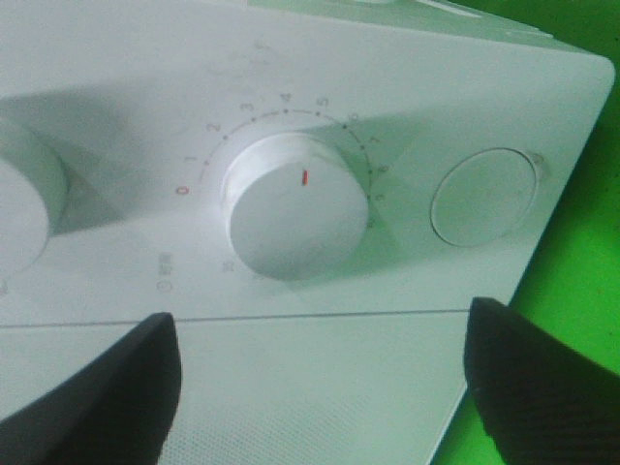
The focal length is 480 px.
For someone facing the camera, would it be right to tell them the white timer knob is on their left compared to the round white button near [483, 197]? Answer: no
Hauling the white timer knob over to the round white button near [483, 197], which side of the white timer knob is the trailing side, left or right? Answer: left
